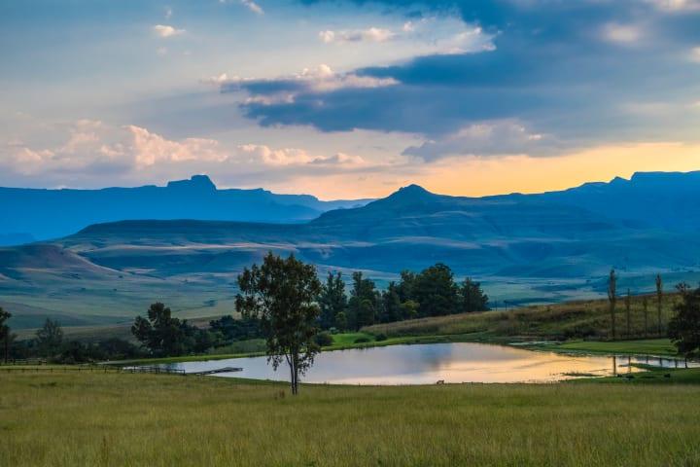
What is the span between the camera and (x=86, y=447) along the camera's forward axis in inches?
853

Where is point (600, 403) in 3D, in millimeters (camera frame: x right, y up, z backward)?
(11380, -7712, -32281)

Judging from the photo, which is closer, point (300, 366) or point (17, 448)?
point (17, 448)

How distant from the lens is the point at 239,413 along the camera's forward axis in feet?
112

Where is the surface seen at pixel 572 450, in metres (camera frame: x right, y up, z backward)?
(4.91, -4.80, -15.70)

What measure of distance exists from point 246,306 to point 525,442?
3439 centimetres

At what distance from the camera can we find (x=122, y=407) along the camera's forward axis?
4062 cm

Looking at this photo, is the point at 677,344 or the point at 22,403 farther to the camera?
the point at 677,344

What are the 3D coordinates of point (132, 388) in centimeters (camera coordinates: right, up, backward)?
(-1860, -1327, -6078)

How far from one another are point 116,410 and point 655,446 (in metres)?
29.9

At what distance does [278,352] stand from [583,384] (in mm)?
22031

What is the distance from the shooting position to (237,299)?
51.3 meters

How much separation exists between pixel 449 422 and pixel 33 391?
41435mm

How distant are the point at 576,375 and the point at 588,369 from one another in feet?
25.0

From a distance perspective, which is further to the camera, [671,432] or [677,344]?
[677,344]

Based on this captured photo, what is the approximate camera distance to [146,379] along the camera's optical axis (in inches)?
2795

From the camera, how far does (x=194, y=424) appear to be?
28.4m

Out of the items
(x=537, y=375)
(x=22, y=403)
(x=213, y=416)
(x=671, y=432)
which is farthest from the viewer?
(x=537, y=375)

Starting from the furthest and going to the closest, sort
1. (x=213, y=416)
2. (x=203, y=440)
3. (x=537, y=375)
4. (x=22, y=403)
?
1. (x=537, y=375)
2. (x=22, y=403)
3. (x=213, y=416)
4. (x=203, y=440)

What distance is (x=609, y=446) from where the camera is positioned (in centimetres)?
1673

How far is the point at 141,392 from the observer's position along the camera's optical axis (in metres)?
56.1

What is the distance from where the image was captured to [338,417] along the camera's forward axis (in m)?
29.4

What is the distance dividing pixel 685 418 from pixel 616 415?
295 centimetres
